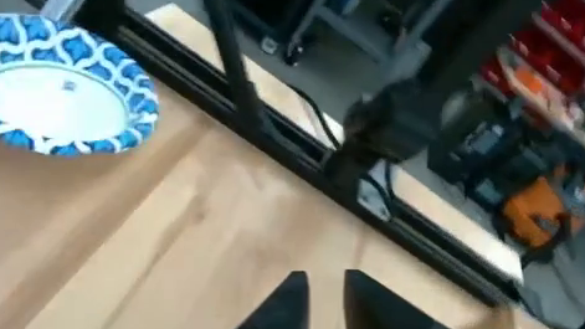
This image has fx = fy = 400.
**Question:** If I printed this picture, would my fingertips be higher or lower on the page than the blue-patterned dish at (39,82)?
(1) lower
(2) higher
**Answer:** (1) lower

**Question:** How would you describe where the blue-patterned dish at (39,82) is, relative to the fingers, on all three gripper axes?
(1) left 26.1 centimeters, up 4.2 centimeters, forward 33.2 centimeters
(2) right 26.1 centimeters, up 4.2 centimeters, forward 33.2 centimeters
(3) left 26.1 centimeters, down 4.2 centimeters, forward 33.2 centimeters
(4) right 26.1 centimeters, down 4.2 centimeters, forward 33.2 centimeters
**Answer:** (1) left 26.1 centimeters, up 4.2 centimeters, forward 33.2 centimeters

